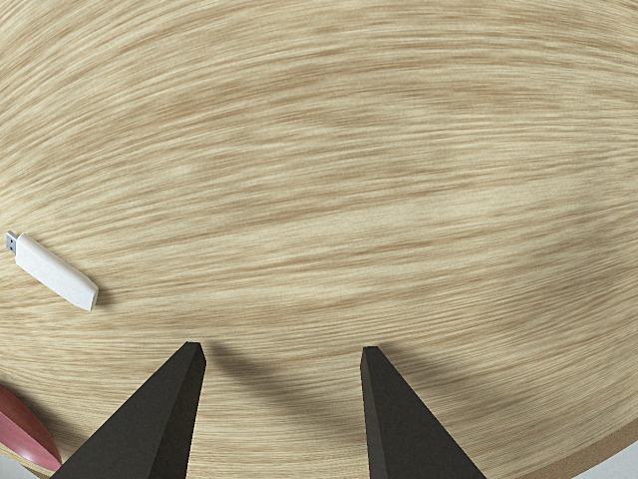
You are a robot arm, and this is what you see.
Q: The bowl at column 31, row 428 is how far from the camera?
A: 0.127 m
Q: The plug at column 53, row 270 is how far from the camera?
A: 0.085 m
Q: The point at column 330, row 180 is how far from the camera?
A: 0.080 m
